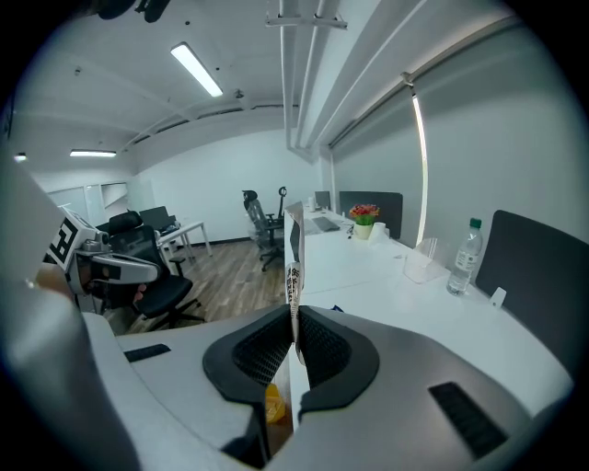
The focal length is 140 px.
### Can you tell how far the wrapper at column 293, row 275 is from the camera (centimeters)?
12cm.

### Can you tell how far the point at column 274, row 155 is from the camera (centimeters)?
283cm.

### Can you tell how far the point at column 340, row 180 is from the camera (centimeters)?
204cm.

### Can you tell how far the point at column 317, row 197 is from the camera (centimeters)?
212cm.

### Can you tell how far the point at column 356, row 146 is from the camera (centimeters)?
133cm.

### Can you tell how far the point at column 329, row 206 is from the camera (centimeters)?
171cm.

